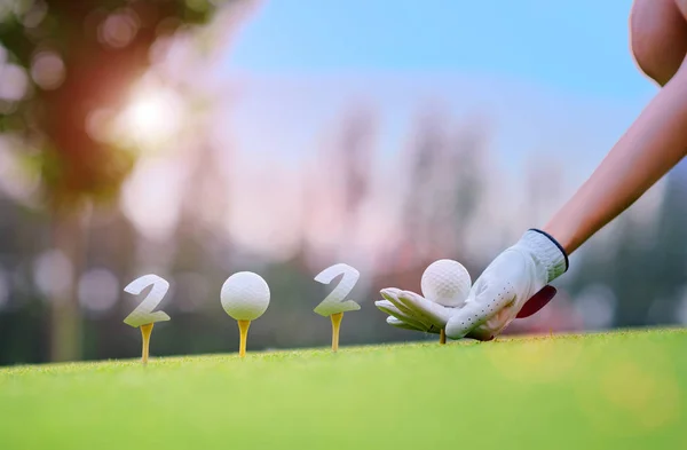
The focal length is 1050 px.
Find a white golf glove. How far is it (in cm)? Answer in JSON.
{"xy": [488, 293], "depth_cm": 88.7}
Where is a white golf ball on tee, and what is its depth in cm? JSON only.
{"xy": [445, 283], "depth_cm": 94.6}
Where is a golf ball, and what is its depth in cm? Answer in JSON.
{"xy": [245, 295], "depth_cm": 92.7}
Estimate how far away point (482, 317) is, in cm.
89.0
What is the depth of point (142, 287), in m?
0.89
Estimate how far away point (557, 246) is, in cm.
89.6
